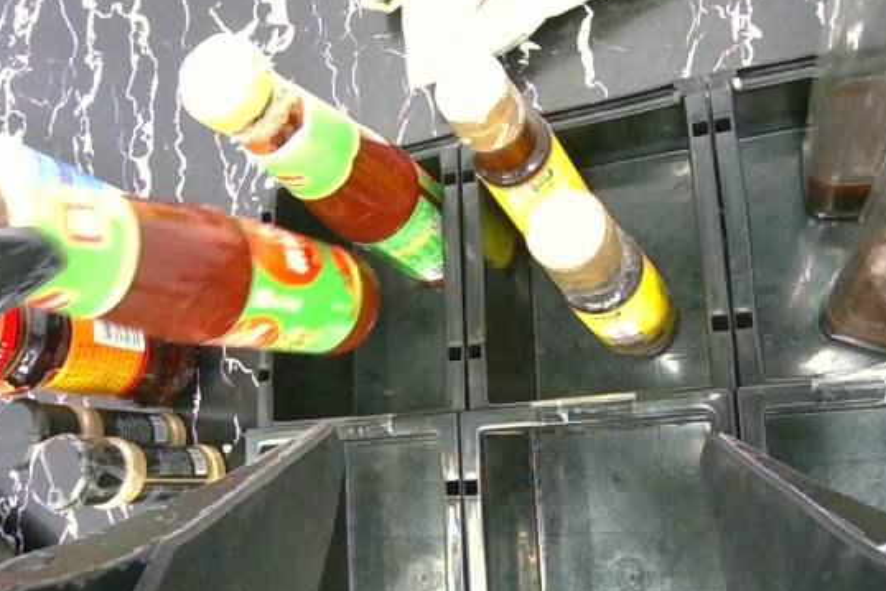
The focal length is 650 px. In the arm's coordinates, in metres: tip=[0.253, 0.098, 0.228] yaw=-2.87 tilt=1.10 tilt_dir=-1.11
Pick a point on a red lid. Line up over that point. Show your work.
Red lid: pixel (5, 343)
Going straight down, the gripper lands at: (652, 476)
Gap right in the image ≈ -0.309 m
Gap up in the image ≈ 0.068 m
Image right, in the arm's axes = (cos(yaw), sin(yaw)) = (cos(-2.87), sin(-2.87)) = (-0.963, -0.268)
Image up, in the arm's axes = (-sin(yaw), cos(yaw)) = (0.268, -0.963)
Move = gap right * image right + gap up * image up = -0.309 * (-0.963, -0.268) + 0.068 * (0.268, -0.963) = (0.316, 0.017) m
Target = tip + move = (0.253, 0.098) + (0.316, 0.017) = (0.569, 0.115) m
Distance to move = sqrt(0.316^2 + 0.017^2) = 0.316 m
Lined up before the move (within 0.02 m)? 0.316 >= 0.02, so no
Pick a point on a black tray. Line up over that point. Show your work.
Black tray: pixel (641, 153)
Going straight down, the gripper lands at: (652, 476)
Gap right in the image ≈ 0.003 m
Gap up in the image ≈ 0.181 m
Image right, in the arm's axes = (cos(yaw), sin(yaw)) = (cos(-2.87), sin(-2.87)) = (-0.963, -0.268)
Image up, in the arm's axes = (-sin(yaw), cos(yaw)) = (0.268, -0.963)
Move = gap right * image right + gap up * image up = 0.003 * (-0.963, -0.268) + 0.181 * (0.268, -0.963) = (0.046, -0.175) m
Target = tip + move = (0.253, 0.098) + (0.046, -0.175) = (0.299, -0.077) m
Distance to move = sqrt(0.046^2 + (-0.175)^2) = 0.181 m
Lined up before the move (within 0.02 m)? 0.181 >= 0.02, so no
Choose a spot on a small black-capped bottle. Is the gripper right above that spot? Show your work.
Small black-capped bottle: pixel (104, 474)
Going straight down, the gripper lands at: (652, 476)
Gap right in the image ≈ -0.279 m
Gap up in the image ≈ 0.002 m
Image right, in the arm's axes = (cos(yaw), sin(yaw)) = (cos(-2.87), sin(-2.87)) = (-0.963, -0.268)
Image up, in the arm's axes = (-sin(yaw), cos(yaw)) = (0.268, -0.963)
Move = gap right * image right + gap up * image up = -0.279 * (-0.963, -0.268) + 0.002 * (0.268, -0.963) = (0.269, 0.073) m
Target = tip + move = (0.253, 0.098) + (0.269, 0.073) = (0.522, 0.171) m
Distance to move = sqrt(0.269^2 + 0.073^2) = 0.279 m
Lined up (within 0.02 m)? 0.279 >= 0.02, so no
